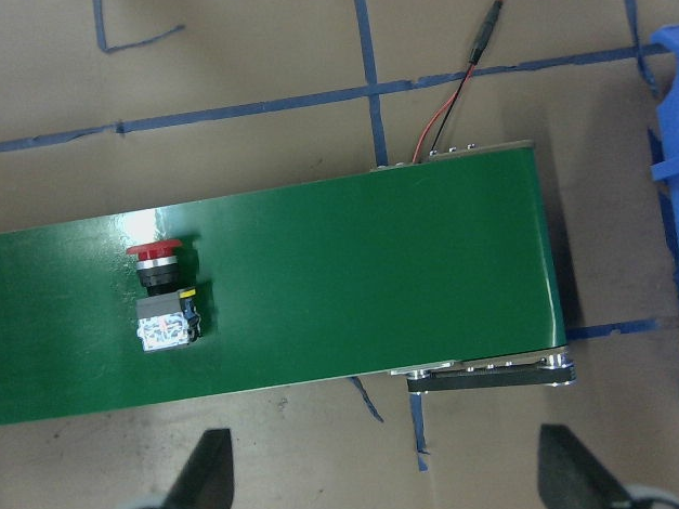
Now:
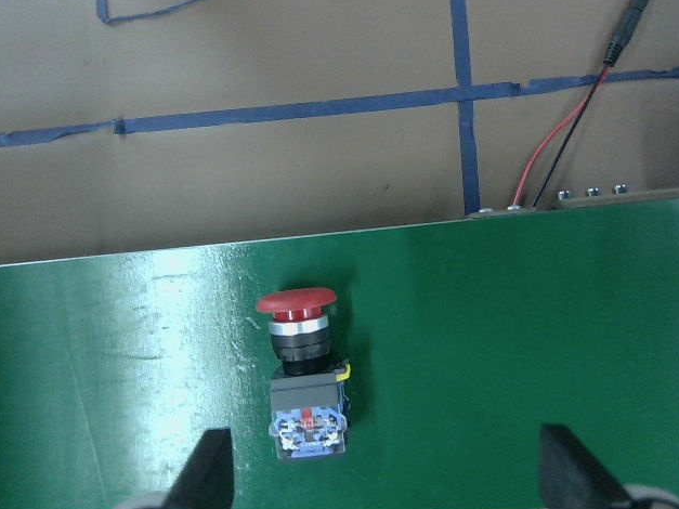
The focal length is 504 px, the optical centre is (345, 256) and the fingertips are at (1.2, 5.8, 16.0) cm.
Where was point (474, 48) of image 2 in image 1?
[378, 56]
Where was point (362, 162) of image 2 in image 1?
[301, 144]
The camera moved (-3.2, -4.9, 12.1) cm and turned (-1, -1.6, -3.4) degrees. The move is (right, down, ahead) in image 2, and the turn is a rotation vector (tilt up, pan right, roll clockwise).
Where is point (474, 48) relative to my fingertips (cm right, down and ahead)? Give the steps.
Match in image 1: (378, 56)
Lens distortion: small
With the camera's turn undone = (378, 56) rotated by (1, 1.6, 3.4) degrees = (405, 48)
Shift in x = 405 - 474 = -69 px
Pixels from centre = 405 - 345 = 60 px
Depth = (focal length * move right - pixels from centre * move ahead) / shift = (504 * (-3.2) - 60 * 12.1) / (-69) = (-1612.8 - 726) / (-69) = -2338.8 / (-69) = 33.9 cm
Right of the camera = (x - centre x) * depth / focal length = (474 - 345) * 33.9 / 504 = 8.7 cm
Down from the camera = (y - centre y) * depth / focal length = (48 - 256) * 33.9 / 504 = -14.0 cm
Offset = (right, down, depth) - fingertips = (8.7, -14.0, 33.9) - (1.2, 5.8, 16.0) = (7.5, -19.8, 17.9) cm
Would the fingertips close on that exact spot? no
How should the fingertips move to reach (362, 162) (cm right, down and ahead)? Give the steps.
Match in image 1: (301, 144)
Lens distortion: small
With the camera's turn undone = (301, 144) rotated by (1, 1.6, 3.4) degrees = (322, 133)
Shift in x = 322 - 362 = -40 px
Pixels from centre = 322 - 345 = -23 px
Depth = (focal length * move right - pixels from centre * move ahead) / shift = (504 * (-3.2) - (-23) * 12.1) / (-40) = (-1612.8 - (-278.3)) / (-40) = -1334.5 / (-40) = 33.4 cm
Right of the camera = (x - centre x) * depth / focal length = (362 - 345) * 33.4 / 504 = 1.1 cm
Down from the camera = (y - centre y) * depth / focal length = (162 - 256) * 33.4 / 504 = -6.2 cm
Offset = (right, down, depth) - fingertips = (1.1, -6.2, 33.4) - (1.2, 5.8, 16.0) = (-0.1, -12.0, 17.4) cm
Would the fingertips close on that exact spot? no
